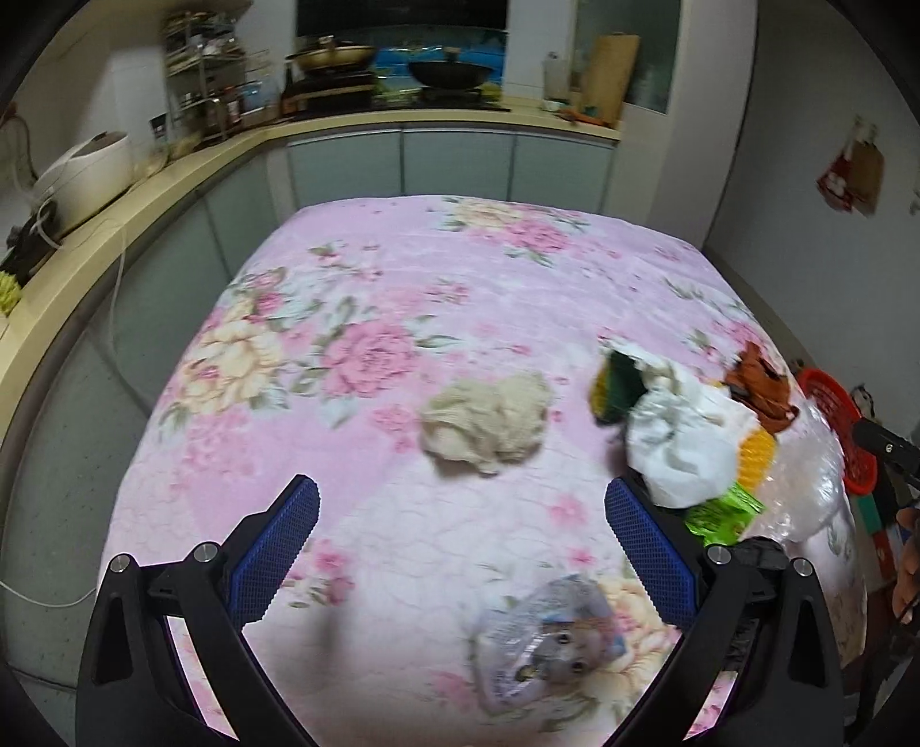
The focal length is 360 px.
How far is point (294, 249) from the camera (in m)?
0.360
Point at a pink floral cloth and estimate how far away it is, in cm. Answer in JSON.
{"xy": [460, 276], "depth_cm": 34.2}
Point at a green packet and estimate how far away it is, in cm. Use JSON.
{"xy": [725, 515], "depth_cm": 16.4}
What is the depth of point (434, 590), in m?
0.160
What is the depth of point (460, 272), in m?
0.348
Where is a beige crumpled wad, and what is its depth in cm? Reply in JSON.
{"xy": [489, 423], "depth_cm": 18.9}
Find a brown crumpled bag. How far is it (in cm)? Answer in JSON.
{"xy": [759, 388], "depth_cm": 21.7}
